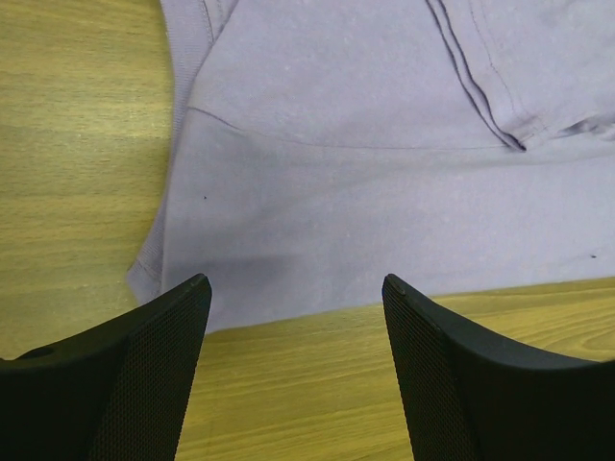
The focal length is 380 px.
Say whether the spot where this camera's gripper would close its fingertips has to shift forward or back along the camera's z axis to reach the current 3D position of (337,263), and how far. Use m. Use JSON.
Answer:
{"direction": "forward", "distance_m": 0.056}

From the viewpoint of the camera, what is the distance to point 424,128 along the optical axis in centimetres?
19.9

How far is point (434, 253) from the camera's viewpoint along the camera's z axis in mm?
221

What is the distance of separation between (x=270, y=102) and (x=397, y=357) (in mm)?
125

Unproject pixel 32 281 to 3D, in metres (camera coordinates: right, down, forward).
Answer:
(-0.124, 0.021, 0.166)

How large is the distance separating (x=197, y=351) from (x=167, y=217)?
0.230 feet

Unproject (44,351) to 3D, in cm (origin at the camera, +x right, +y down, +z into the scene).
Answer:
(-5.5, 2.4, 7.7)

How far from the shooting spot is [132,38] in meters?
0.157

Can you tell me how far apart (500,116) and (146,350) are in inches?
8.25

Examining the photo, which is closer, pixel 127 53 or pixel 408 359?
pixel 408 359

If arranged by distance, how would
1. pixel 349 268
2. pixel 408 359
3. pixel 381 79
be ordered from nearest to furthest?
pixel 408 359, pixel 381 79, pixel 349 268

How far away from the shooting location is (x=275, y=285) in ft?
0.648

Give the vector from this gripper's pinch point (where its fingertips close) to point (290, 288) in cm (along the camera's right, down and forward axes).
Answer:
(-0.4, 1.0, 5.1)

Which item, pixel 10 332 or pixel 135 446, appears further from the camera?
pixel 10 332

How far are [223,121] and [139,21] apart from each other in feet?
0.170

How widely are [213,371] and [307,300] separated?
0.062m

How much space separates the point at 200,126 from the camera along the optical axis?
172mm

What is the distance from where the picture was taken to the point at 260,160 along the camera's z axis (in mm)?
181

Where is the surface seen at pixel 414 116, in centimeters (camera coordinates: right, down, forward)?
(5.5, -6.2, 19.6)

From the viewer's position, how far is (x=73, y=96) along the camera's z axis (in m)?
0.156

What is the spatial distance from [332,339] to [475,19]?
187 millimetres

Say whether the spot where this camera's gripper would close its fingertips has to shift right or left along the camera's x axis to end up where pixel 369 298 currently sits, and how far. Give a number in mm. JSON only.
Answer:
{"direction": "right", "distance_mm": 40}

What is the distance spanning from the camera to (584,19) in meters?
0.211

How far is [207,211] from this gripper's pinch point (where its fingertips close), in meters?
0.061

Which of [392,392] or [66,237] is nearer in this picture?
[66,237]

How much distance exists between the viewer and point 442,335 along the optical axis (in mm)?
86

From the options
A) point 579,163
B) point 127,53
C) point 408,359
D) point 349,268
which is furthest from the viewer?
point 579,163
